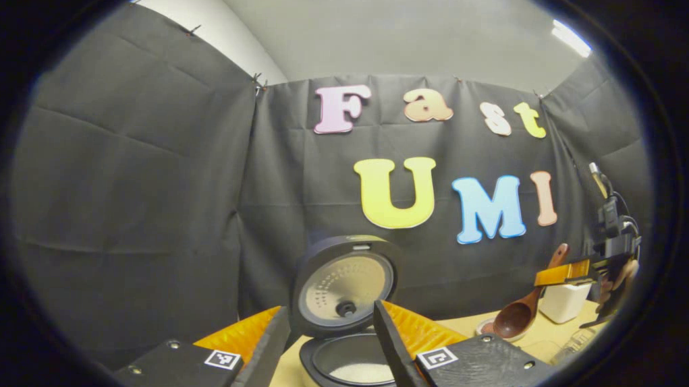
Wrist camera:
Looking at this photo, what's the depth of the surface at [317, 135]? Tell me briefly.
In camera coordinates, the surface at [317, 135] has a depth of 1031 millimeters.
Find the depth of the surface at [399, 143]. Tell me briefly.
The distance from the camera to the surface at [399, 143] is 966 millimeters.
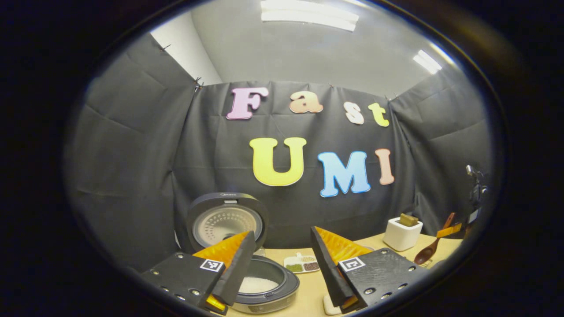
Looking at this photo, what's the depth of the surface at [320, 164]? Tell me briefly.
In camera coordinates, the surface at [320, 164] has a depth of 869 millimeters.
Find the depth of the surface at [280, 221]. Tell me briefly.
The distance from the camera to the surface at [280, 221] is 751 millimeters.
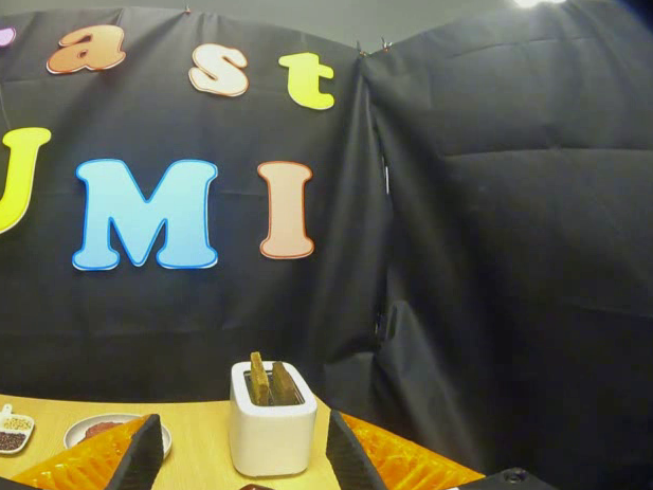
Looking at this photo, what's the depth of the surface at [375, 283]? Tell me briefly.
In camera coordinates, the surface at [375, 283] has a depth of 1074 millimeters.
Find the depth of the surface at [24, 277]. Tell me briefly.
The distance from the camera to the surface at [24, 277] is 568 millimeters.
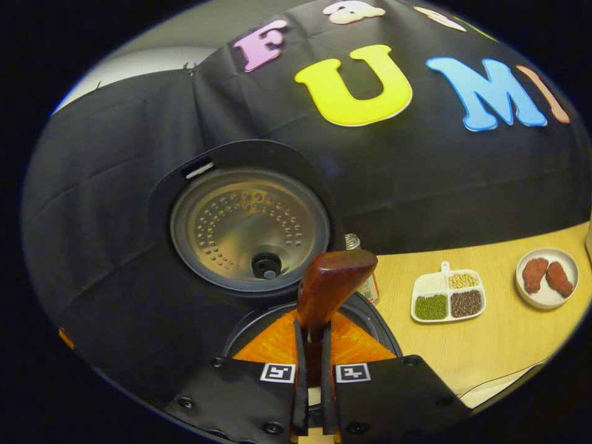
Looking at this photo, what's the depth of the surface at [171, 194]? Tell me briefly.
In camera coordinates, the surface at [171, 194] has a depth of 176 millimeters.
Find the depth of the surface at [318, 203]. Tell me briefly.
The distance from the camera to the surface at [318, 203] is 203 millimeters.
